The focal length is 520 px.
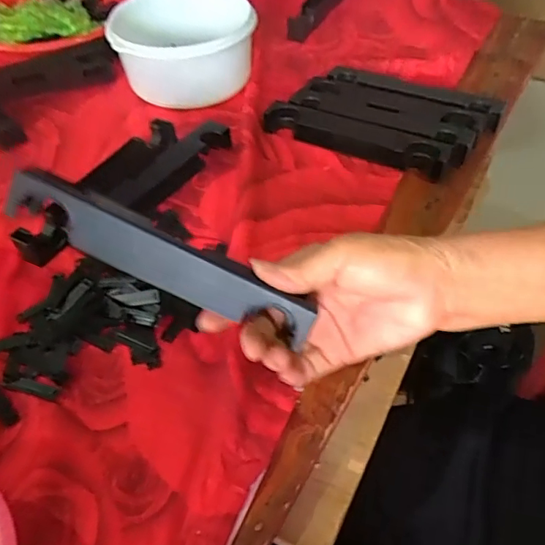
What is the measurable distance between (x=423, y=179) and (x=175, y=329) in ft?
0.91

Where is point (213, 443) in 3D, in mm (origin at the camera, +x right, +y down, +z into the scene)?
(-38, 113, 337)

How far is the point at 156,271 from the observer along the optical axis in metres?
0.32

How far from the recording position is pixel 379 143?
20.44 inches

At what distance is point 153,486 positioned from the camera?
1.074 ft

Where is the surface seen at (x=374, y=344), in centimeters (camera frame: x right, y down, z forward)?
(6.6, 4.7, 33.4)

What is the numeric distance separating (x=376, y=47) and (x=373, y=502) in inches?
22.09

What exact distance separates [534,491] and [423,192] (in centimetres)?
27.2

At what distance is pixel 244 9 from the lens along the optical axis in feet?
2.02

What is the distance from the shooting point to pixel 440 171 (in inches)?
20.31

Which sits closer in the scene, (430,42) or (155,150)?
(155,150)

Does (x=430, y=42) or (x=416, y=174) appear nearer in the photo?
(x=416, y=174)

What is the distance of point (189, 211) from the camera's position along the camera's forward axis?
1.631 ft

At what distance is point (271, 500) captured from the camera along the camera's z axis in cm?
31.9

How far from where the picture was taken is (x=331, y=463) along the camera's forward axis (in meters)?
0.35

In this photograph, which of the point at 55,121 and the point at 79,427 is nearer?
the point at 79,427

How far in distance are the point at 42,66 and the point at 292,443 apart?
20.21 inches

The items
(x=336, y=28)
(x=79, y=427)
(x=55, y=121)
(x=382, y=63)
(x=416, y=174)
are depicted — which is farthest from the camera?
(x=336, y=28)

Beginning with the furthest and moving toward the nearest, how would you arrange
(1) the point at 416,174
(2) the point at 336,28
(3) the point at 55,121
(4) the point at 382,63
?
1. (2) the point at 336,28
2. (4) the point at 382,63
3. (3) the point at 55,121
4. (1) the point at 416,174

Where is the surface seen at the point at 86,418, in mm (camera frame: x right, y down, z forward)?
(-131, 103, 363)

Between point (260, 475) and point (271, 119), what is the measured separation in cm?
38.4

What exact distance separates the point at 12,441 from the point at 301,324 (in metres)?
0.22

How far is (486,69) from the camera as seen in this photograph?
64.2 cm
